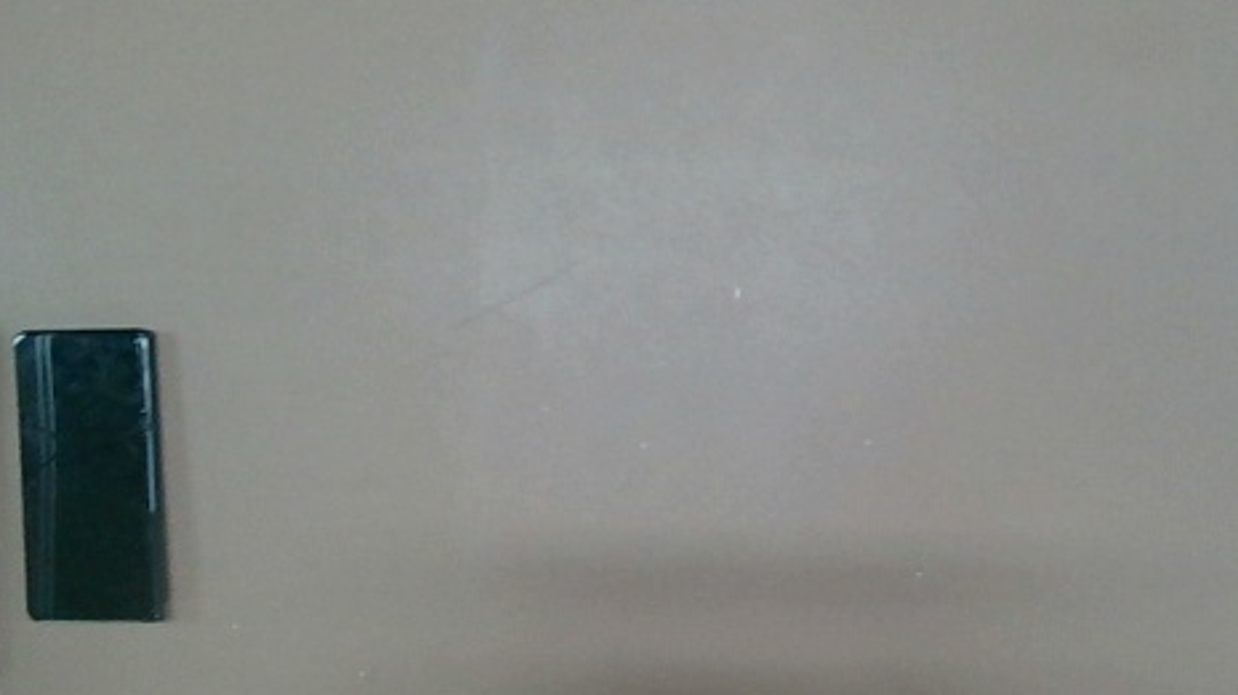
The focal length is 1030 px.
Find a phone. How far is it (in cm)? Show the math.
Location: (86, 382)
Opposite edges: (83, 331), (98, 618)
Size in the image = √((98 − 83)² + (618 − 331)²) = 287 px
Physical size ≈ 15.5 cm
Distance = focal length × physical size ÷ size in the image = 1030 × 15.5 ÷ 287 = 55.6 cm
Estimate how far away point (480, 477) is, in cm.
55.1
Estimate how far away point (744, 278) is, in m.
0.541
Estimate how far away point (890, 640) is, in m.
0.555
